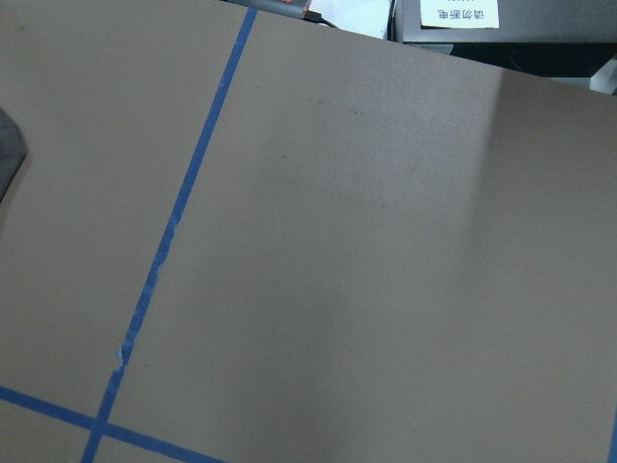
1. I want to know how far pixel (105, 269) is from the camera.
Approximately 41.0 cm.
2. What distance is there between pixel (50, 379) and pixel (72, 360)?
Approximately 2.3 cm.
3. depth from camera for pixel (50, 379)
Approximately 39.3 cm.
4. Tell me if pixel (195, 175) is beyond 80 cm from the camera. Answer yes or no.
No.
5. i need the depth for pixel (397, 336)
Approximately 38.9 cm.
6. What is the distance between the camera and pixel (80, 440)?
Approximately 38.2 cm.
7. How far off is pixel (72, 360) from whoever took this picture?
Approximately 39.5 cm.
